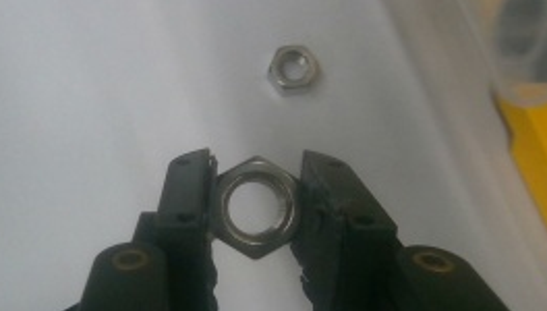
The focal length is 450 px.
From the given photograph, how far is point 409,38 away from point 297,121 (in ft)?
0.226

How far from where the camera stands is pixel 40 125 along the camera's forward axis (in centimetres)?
20.7

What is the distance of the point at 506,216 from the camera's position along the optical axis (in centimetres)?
22.3

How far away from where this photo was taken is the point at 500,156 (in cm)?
22.7

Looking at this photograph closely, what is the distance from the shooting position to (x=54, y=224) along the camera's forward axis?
0.660 feet

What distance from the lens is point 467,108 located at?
0.229 meters

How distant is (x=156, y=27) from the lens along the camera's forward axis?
0.221 meters

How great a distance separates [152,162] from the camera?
0.210 metres

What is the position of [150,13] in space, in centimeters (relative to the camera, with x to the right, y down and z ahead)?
(-6.2, -7.1, 22.1)

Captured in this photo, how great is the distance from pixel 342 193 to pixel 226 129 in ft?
0.448

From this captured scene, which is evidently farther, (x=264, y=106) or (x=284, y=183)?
(x=264, y=106)

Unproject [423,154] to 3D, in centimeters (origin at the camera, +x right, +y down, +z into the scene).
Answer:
(7.0, 0.0, 22.4)

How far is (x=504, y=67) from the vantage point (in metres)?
0.213

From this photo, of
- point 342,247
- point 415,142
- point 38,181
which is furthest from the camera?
point 415,142

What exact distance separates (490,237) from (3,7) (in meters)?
0.262

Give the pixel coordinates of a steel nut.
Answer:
(253, 204)

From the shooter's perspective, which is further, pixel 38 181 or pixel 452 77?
pixel 452 77

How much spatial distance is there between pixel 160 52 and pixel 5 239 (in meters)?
0.117
